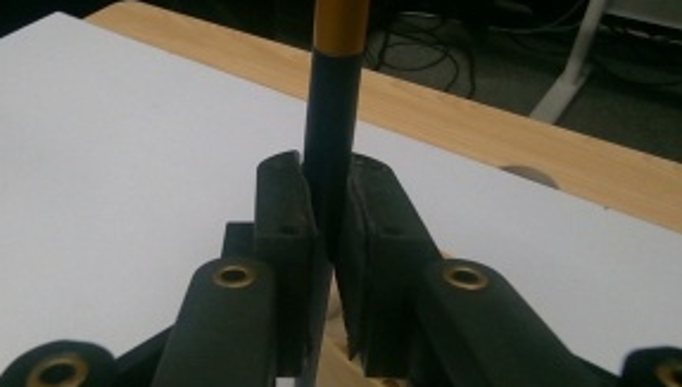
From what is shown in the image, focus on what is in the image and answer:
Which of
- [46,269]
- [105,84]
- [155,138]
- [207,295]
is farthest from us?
[105,84]

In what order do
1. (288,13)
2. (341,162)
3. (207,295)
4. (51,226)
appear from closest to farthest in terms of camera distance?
(207,295) → (341,162) → (51,226) → (288,13)

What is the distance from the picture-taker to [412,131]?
1.446 ft

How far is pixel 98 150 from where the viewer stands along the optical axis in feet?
1.286

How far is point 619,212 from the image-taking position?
35.0cm

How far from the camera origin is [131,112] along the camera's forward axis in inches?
16.88

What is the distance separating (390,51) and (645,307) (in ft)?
5.605

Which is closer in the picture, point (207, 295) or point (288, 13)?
point (207, 295)

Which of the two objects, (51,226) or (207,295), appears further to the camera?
(51,226)

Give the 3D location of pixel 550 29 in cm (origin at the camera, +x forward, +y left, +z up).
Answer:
(189.8, -72.6, 57.8)

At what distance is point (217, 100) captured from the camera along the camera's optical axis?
0.442m

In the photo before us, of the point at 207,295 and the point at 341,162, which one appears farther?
the point at 341,162

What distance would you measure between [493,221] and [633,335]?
0.312ft

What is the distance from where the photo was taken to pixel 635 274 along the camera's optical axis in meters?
0.315

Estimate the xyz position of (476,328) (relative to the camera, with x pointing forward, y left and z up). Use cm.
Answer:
(6.3, -1.6, -1.6)

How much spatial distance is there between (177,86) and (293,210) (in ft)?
1.355

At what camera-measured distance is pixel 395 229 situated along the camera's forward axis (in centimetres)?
8.1

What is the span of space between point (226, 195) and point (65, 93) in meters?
0.221

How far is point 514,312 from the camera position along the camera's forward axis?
67mm

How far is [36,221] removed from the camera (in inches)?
13.28

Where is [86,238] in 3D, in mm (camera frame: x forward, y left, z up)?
(328, 170, -31)

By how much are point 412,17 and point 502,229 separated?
188.3 centimetres

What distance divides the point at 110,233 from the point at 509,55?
1789mm
